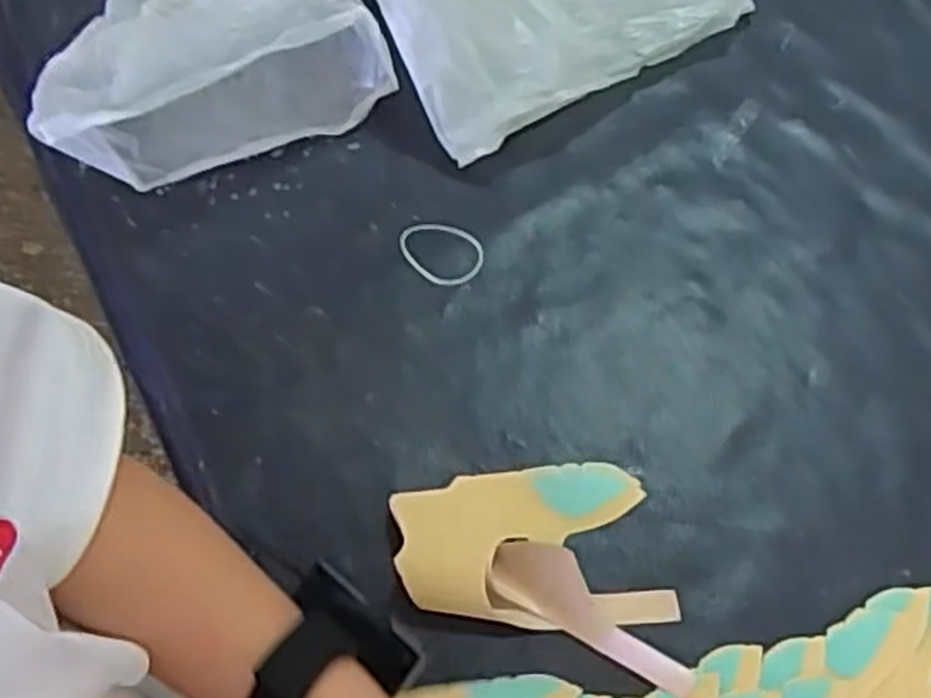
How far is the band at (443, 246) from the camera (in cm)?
64.1
